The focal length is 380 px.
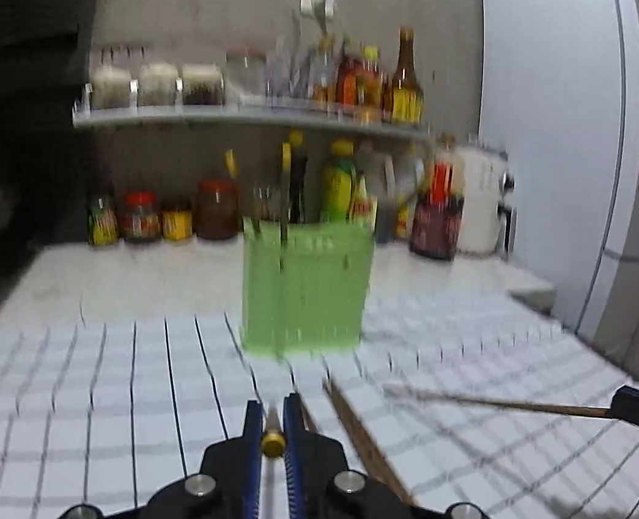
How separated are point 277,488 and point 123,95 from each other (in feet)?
2.326

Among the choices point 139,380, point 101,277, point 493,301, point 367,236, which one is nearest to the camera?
point 139,380

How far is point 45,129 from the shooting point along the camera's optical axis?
0.610m

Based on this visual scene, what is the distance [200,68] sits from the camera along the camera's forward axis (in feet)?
2.174

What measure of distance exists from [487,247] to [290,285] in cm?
74.6

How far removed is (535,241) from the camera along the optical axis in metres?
0.909

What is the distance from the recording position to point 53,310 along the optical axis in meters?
0.442

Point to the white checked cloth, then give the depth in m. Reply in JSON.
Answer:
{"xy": [56, 429], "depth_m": 0.235}

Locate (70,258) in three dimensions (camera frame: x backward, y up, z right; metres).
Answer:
(-0.645, 0.019, -0.498)

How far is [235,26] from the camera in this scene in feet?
2.408

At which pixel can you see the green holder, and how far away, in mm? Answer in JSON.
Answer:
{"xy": [304, 291], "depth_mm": 396}

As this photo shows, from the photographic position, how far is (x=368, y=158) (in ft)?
2.943

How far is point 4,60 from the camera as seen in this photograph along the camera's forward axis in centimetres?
49.8

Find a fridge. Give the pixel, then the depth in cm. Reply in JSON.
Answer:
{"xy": [570, 142], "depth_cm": 78.2}

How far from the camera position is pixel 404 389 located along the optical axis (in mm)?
369

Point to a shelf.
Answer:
(246, 120)

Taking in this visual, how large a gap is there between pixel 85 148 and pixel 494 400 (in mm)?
849

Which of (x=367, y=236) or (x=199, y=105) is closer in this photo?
(x=367, y=236)

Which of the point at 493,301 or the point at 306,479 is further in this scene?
the point at 493,301

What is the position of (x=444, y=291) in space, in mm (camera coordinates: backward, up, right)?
(-678, -53, 234)

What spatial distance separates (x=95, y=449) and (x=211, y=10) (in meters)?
0.865
